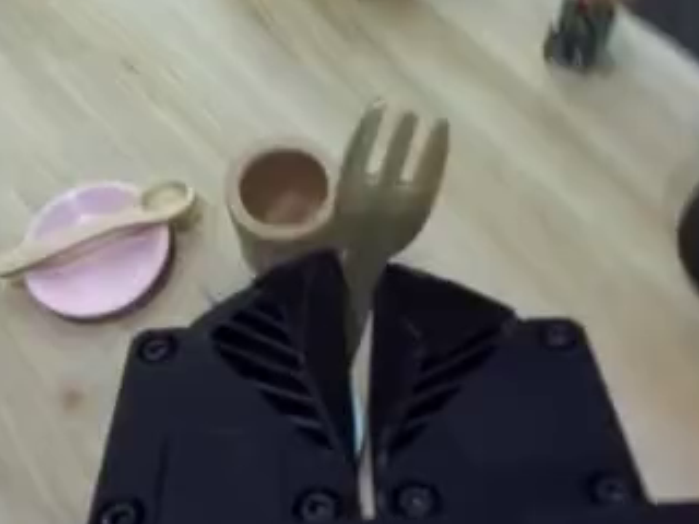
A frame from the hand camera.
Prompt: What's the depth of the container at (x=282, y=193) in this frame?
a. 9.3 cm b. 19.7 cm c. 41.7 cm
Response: c

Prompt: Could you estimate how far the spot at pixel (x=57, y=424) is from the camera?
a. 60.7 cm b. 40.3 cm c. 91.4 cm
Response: b

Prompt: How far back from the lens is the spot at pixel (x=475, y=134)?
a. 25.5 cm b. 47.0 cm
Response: b

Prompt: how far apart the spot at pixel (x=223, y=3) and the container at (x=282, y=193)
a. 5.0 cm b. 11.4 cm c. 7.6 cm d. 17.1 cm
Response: d

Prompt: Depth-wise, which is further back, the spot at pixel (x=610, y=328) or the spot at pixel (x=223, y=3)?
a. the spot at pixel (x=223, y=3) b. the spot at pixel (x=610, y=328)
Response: a

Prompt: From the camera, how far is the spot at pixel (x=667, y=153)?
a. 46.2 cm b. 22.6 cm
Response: a

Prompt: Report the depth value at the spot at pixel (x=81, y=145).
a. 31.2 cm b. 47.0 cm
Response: b

